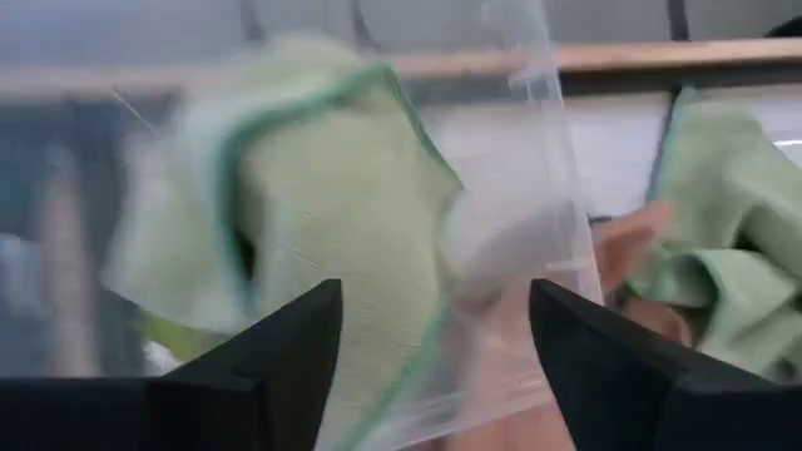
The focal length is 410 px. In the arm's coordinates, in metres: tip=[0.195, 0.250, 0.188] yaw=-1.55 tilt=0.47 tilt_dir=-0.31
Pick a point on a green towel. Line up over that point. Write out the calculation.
Green towel: at (722, 269)
Spot straight below the gripper: (376, 279)
Error right in the picture ≈ 0.240 m
Error up in the picture ≈ 0.006 m
Picture right, in the arm's axes = (cos(yaw), sin(yaw)) = (cos(-1.55), sin(-1.55)) = (0.021, -1.000)
Picture up, in the arm's axes = (-sin(yaw), cos(yaw)) = (1.000, 0.021)
Move = error right · picture right + error up · picture up = 0.240 · (0.021, -1.000) + 0.006 · (1.000, 0.021) = (0.011, -0.240) m
Goal = tip + move = (0.195, 0.250) + (0.011, -0.240) = (0.206, 0.010) m
Length of the move = √(0.011² + (-0.240)²) = 0.240 m
Lined up already (within 0.02 m)? 0.240 ≥ 0.02, so no
